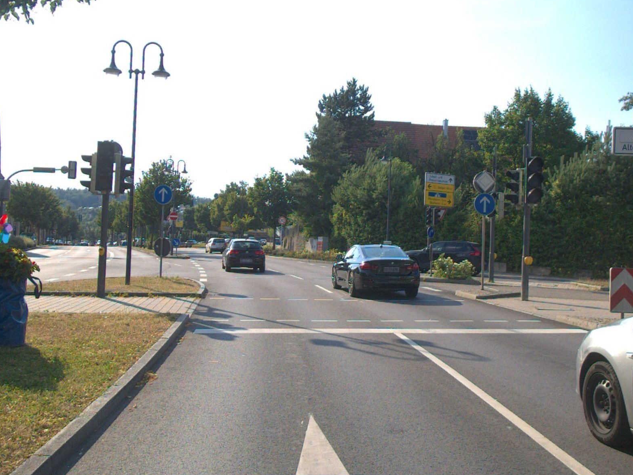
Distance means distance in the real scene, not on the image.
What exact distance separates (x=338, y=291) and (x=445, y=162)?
38.1m

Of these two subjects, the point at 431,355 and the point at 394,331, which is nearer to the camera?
the point at 431,355

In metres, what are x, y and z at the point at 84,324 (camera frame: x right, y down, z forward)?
(-3.66, 1.31, 10.21)

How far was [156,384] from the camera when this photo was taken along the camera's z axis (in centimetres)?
668

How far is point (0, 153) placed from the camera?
62.6 m

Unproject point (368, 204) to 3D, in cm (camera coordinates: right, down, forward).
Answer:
(351, -211, 4442)

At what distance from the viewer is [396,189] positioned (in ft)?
143

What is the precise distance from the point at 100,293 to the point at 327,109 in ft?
144

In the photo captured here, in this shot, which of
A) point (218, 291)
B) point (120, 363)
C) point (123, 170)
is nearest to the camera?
point (120, 363)

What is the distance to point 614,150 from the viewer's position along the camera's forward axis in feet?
47.5

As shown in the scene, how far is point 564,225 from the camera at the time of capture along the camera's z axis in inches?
1339

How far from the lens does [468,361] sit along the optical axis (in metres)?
8.40

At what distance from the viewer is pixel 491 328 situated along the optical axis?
11.4 meters

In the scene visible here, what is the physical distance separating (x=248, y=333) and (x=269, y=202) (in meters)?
45.0

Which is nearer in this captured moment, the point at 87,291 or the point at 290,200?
the point at 87,291

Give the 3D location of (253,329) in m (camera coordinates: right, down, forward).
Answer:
(-1.06, 1.46, 10.89)

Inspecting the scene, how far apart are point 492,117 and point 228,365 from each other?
52509 millimetres

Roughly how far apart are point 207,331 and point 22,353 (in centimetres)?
350

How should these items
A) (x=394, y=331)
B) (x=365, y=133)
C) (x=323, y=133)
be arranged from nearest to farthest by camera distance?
(x=394, y=331) < (x=323, y=133) < (x=365, y=133)

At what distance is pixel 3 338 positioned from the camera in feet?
25.3

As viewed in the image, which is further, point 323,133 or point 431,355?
point 323,133

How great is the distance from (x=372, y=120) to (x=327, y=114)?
7444 mm

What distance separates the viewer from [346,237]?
47.1 meters
